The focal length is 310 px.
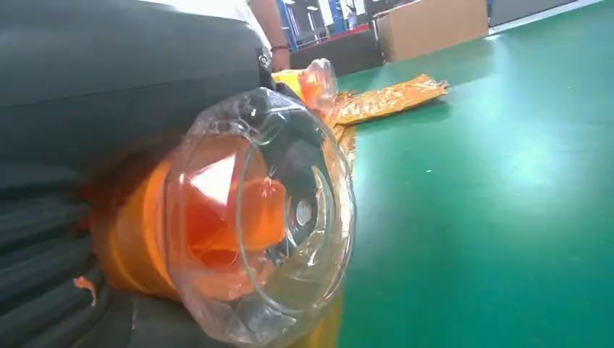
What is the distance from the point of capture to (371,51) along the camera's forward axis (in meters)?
0.792

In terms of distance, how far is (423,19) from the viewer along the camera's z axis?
67.7cm

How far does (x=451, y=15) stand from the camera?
0.665 meters
